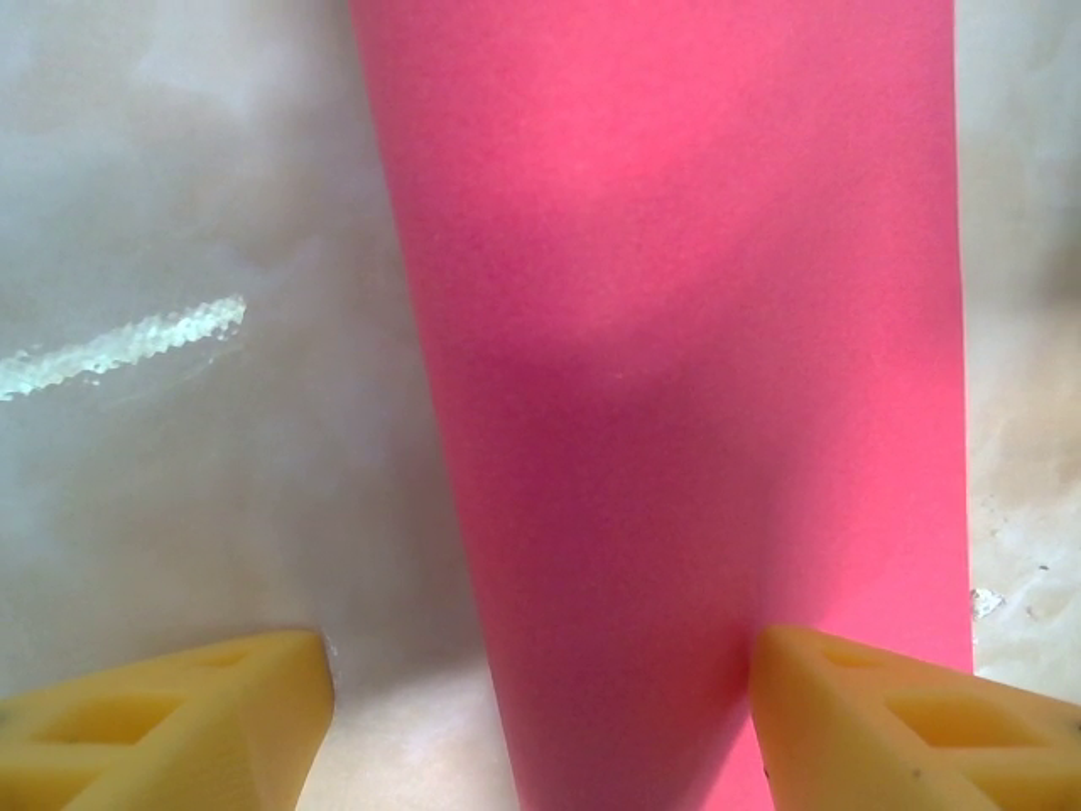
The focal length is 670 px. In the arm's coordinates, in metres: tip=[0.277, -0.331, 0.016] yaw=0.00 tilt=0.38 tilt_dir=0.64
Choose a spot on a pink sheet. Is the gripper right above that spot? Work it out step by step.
Pink sheet: pixel (678, 210)
Spot straight below the gripper: (535, 653)
Offset right in the image: about 0.017 m
Offset up in the image: about 0.061 m
Image right, in the arm's axes = (cos(yaw), sin(yaw)) = (cos(0.00), sin(0.00)) = (1.000, 0.000)
Image up, in the arm's axes = (-sin(yaw), cos(yaw)) = (0.000, 1.000)
Move = offset right * image right + offset up * image up = 0.017 * (1.000, 0.000) + 0.061 * (0.000, 1.000) = (0.017, 0.061) m
Target = tip + move = (0.277, -0.331) + (0.017, 0.061) = (0.294, -0.270) m
Distance to move = sqrt(0.017^2 + 0.061^2) = 0.063 m
Lined up (within 0.02 m)? 0.063 >= 0.02, so no
